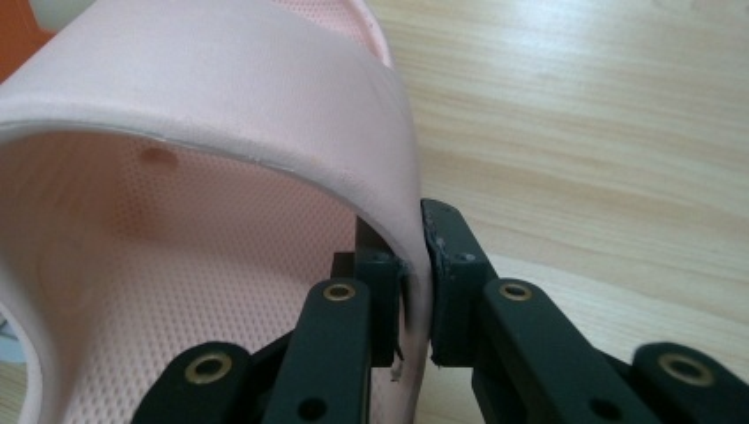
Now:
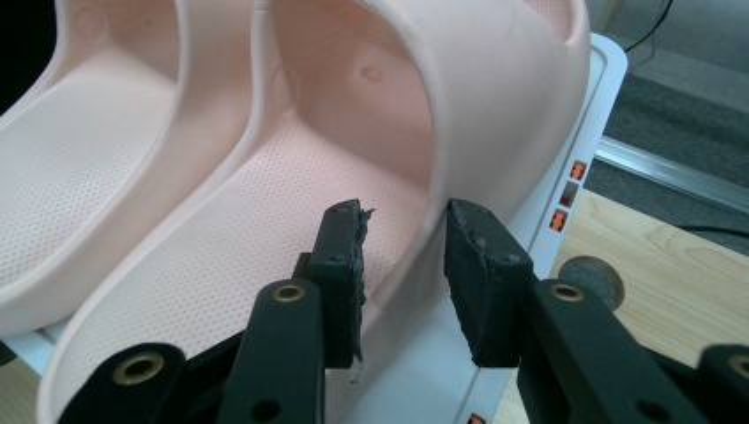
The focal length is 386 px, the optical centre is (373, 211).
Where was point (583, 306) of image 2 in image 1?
on the gripper
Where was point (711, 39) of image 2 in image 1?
out of view
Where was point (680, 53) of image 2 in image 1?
out of view
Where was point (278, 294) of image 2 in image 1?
on the gripper
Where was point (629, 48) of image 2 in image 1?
out of view
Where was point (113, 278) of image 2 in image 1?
out of view
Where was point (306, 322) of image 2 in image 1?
on the gripper
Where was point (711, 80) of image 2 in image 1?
out of view
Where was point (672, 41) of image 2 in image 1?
out of view
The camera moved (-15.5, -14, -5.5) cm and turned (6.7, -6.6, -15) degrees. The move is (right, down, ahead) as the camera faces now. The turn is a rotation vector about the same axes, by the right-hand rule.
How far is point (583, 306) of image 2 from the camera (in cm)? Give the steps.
Match in image 1: it moves with the camera, so can't triangulate
Estimated depth ~ 6.5 cm
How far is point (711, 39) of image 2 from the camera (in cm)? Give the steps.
Match in image 1: out of view, so can't triangulate
Estimated depth ~ 127.6 cm
